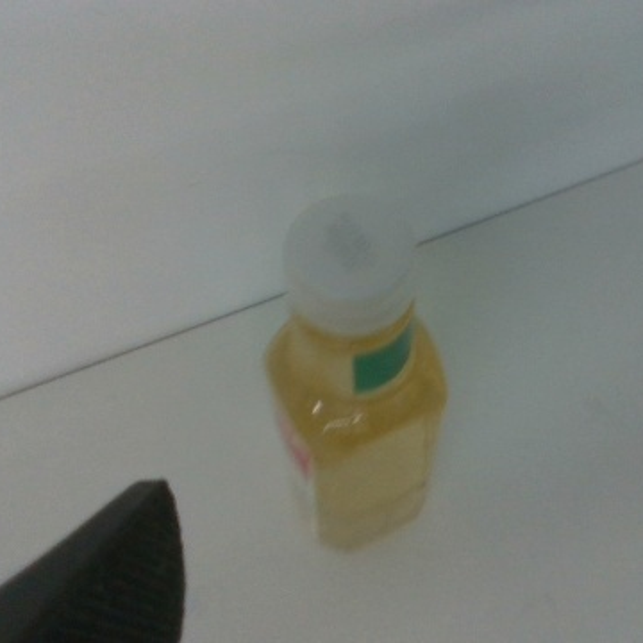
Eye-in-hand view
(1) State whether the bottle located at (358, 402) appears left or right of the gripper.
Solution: left
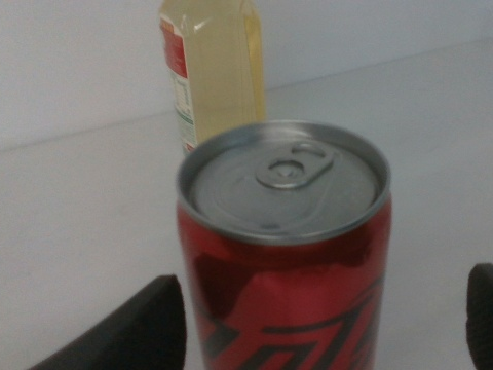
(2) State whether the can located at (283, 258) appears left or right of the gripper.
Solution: left
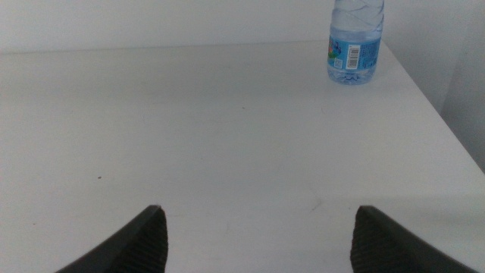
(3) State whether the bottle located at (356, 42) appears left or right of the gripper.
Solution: right
